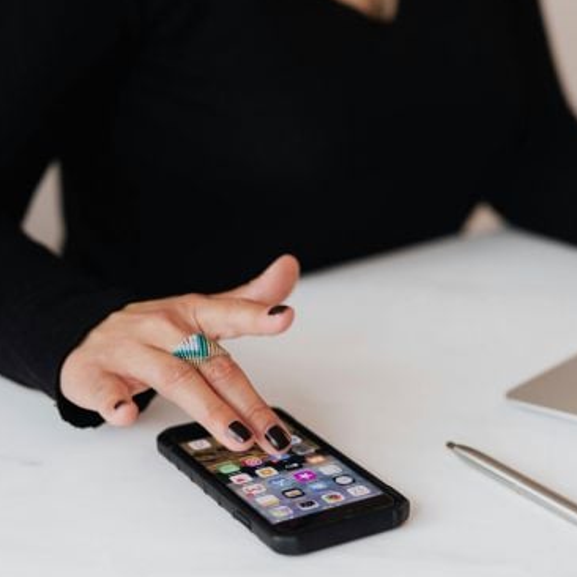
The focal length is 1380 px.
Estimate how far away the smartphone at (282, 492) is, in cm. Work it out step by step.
Edges: (158, 435), (408, 515)
Real span across the line of sight ≈ 14.1 cm
Apparent span = √((408 − 158)² + (515 − 435)²) = 262 px
Depth = focal length × real span / apparent span = 1380 × 14.1 / 262 = 74.3 cm
